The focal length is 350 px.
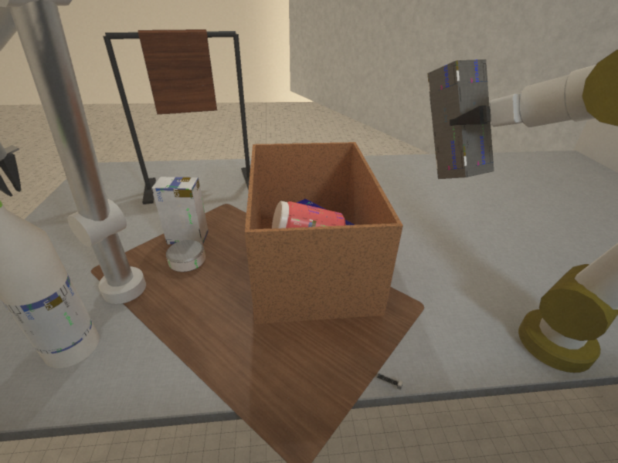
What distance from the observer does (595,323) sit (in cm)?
53.4

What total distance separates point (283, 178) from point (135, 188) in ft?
1.752

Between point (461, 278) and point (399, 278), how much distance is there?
0.142m

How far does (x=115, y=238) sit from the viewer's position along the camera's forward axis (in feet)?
2.174

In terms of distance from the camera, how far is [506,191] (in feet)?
3.762

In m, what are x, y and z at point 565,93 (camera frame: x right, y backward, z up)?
(0.355, -0.480, 0.190)

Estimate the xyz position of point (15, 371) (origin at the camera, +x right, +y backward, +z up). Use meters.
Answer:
(-0.499, -0.590, -0.238)

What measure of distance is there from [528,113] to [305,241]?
394mm

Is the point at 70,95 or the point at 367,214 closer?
the point at 70,95

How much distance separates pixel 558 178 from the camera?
4.047 ft

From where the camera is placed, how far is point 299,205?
0.711 metres

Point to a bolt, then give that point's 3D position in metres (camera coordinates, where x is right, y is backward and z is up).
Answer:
[391,381], at (0.136, -0.575, -0.249)

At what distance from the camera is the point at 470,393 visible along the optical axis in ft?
1.917

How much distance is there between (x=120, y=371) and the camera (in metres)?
0.593

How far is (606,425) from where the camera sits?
128.8cm

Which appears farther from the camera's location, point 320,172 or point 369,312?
point 320,172

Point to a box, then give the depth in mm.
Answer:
(451, 103), 610 mm

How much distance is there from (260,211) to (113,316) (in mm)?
438

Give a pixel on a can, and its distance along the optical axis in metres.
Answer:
[185,255], 0.792 metres

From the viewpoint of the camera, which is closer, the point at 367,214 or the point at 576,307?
the point at 576,307
